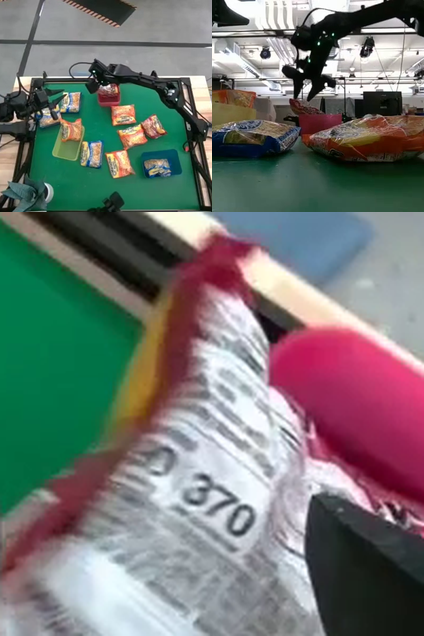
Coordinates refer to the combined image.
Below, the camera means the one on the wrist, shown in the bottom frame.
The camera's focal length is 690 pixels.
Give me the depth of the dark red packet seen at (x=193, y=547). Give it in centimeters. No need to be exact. 11
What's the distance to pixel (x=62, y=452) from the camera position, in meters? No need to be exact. 0.23
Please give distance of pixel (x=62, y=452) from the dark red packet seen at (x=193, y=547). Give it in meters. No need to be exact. 0.13
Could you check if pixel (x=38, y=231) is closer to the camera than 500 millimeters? yes
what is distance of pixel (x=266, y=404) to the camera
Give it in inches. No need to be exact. 5
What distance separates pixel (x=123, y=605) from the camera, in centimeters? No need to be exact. 11
